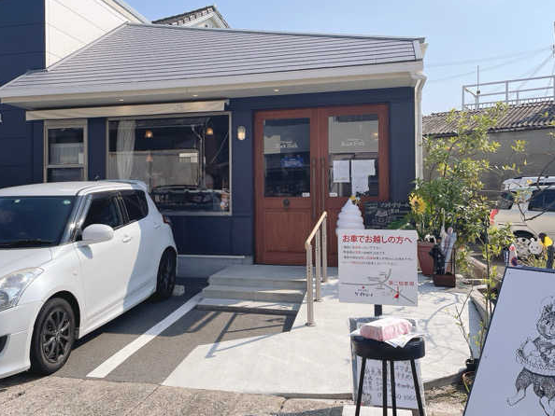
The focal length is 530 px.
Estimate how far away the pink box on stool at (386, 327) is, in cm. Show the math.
Opposite edges: (359, 331), (413, 327)
Real size parallel to the image plane ~ 27.5 cm
Apparent size = sqrt((413 - 359)**2 + (331 - 327)**2) = 54 px
Distance from the camera = focal length * real size / apparent size = 530 * 27.5 / 54 = 269.9 cm
